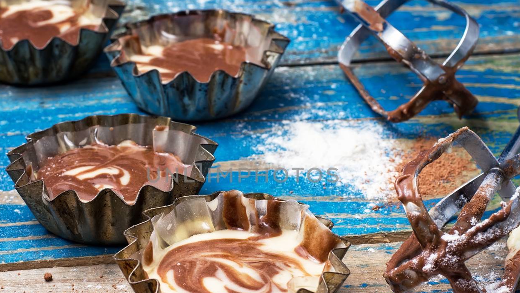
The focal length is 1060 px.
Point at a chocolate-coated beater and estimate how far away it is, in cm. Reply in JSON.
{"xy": [472, 209], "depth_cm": 38.2}
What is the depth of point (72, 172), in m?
0.447
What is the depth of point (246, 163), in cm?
48.7
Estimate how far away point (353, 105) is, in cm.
53.9
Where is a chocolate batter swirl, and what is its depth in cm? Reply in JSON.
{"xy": [235, 269], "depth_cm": 39.1}
